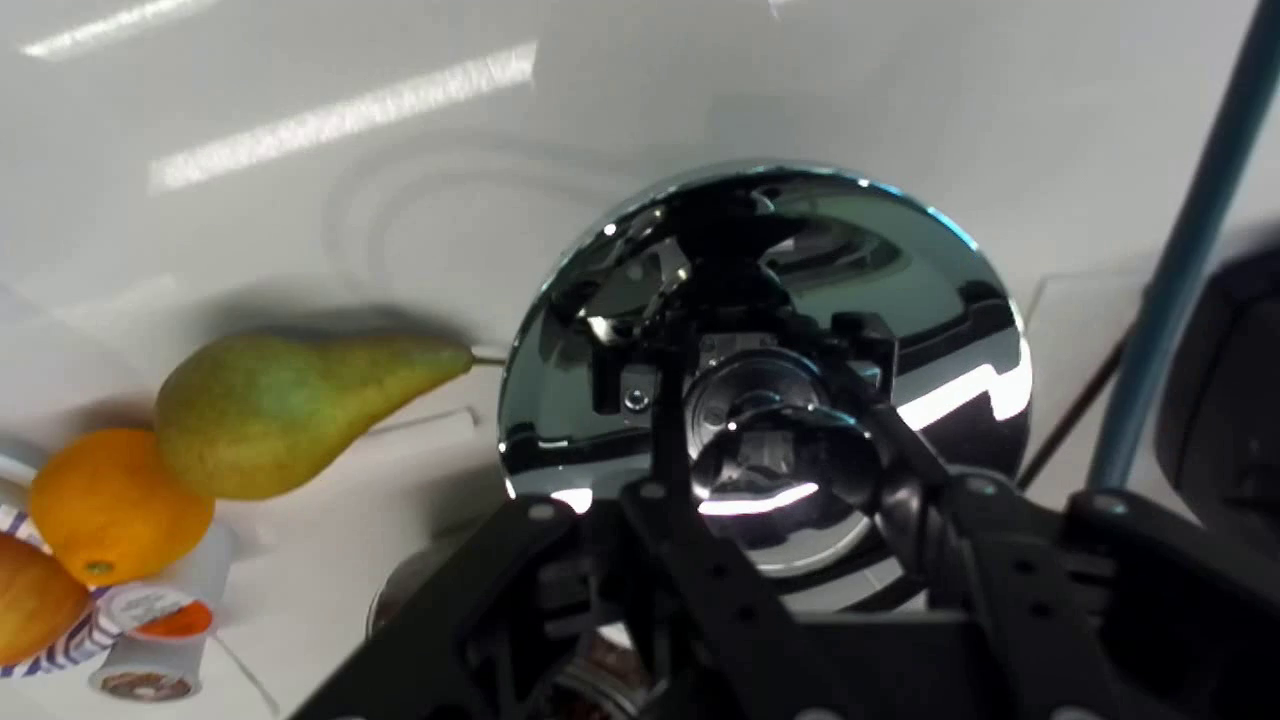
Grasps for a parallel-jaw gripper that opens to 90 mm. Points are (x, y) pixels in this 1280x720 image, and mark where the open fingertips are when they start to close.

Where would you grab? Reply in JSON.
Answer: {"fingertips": [[137, 394], [353, 462]]}

